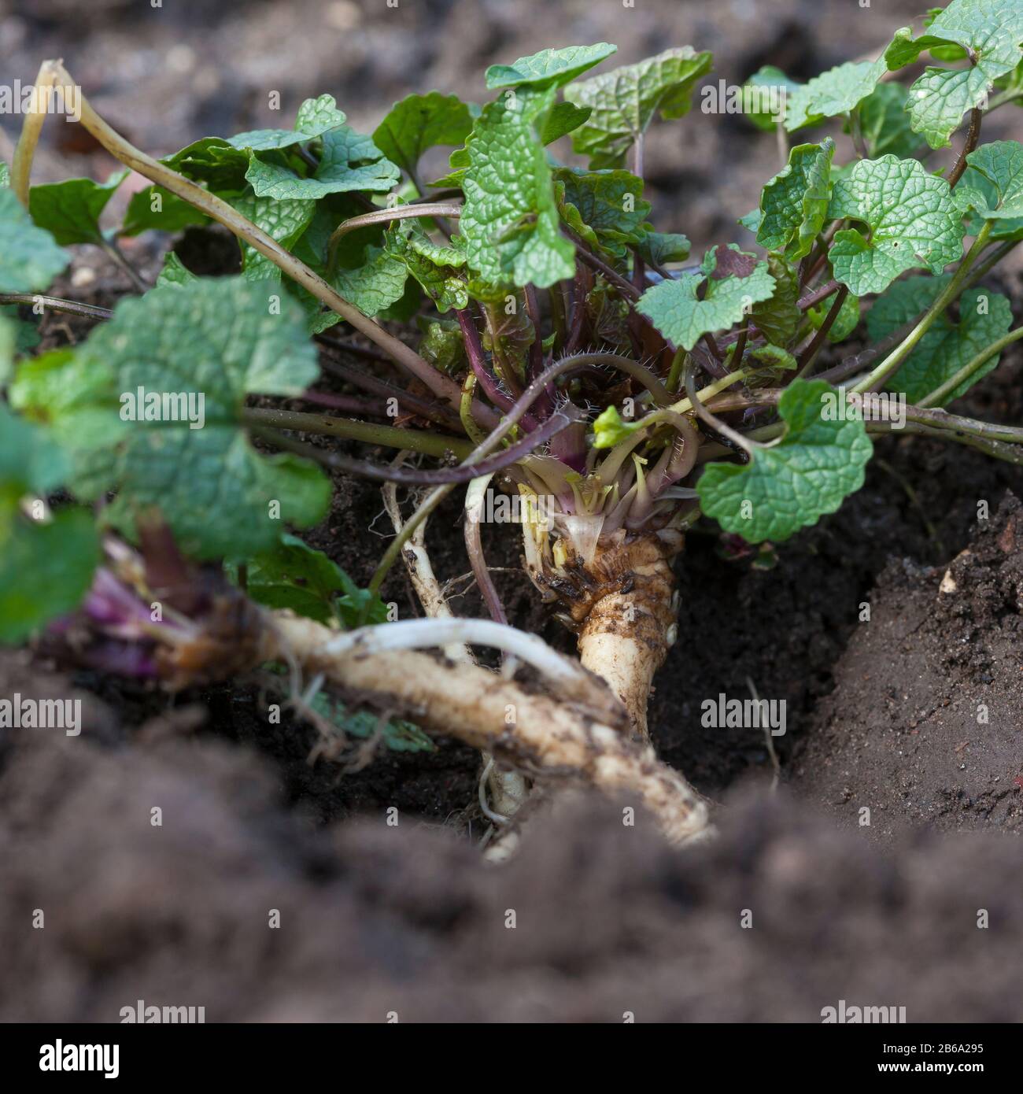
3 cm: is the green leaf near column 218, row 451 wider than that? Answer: Yes
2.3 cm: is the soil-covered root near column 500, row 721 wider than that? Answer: No
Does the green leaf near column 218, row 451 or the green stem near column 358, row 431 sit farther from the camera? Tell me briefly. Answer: The more distant is the green stem.
